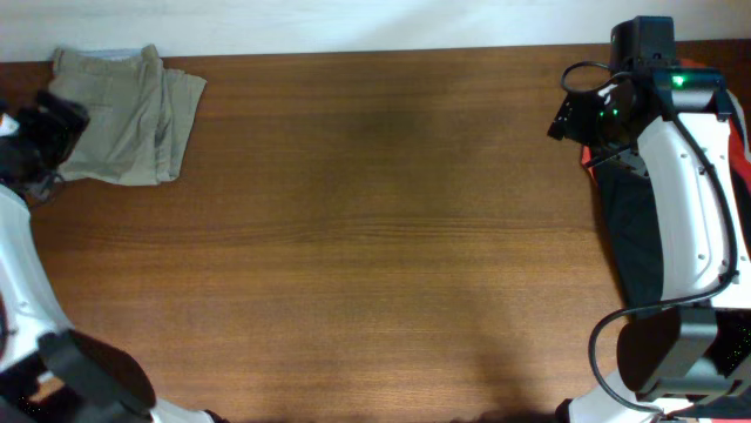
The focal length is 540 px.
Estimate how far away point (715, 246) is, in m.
0.448
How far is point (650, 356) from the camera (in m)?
0.467
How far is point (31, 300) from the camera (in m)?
0.441
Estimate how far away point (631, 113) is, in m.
0.531
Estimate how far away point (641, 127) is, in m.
0.525
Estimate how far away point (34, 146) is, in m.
0.640
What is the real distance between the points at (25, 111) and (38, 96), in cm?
3.0
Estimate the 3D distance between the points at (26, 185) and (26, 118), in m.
0.088
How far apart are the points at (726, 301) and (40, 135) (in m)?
0.754
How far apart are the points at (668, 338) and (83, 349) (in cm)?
47.2
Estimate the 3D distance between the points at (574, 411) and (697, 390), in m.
0.222
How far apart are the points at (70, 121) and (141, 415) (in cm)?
39.7
